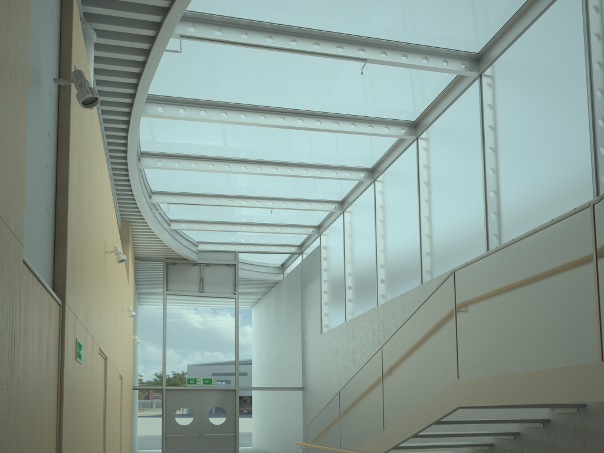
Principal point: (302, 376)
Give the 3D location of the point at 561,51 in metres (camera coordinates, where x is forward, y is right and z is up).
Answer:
(5.45, 2.82, 3.54)

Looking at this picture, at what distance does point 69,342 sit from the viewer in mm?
3218

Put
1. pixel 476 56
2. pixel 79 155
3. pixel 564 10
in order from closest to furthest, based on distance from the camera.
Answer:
pixel 79 155
pixel 564 10
pixel 476 56

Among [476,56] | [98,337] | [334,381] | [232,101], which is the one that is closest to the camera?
[98,337]

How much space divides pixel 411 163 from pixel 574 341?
20.9ft

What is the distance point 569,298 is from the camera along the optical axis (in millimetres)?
3320

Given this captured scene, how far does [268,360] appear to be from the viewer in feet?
47.3

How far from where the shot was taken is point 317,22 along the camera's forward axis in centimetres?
592

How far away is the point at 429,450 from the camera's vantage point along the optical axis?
790cm

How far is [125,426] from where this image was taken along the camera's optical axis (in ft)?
32.2

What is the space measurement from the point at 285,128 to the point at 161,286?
671 centimetres

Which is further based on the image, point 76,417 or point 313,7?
point 313,7

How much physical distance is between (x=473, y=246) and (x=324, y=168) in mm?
4125

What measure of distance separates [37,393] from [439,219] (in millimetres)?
6776

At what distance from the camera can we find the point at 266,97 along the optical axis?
289 inches

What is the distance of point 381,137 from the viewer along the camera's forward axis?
346 inches

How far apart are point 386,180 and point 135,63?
5188mm

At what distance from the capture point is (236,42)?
19.2 feet

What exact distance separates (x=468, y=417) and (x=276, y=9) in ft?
18.1

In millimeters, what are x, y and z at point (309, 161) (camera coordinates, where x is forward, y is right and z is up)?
(9518, 140, 4087)

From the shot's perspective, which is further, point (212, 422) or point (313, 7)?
point (212, 422)

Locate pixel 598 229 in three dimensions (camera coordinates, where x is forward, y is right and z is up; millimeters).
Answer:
(3107, 1841, 914)

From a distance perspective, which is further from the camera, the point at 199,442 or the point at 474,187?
the point at 199,442
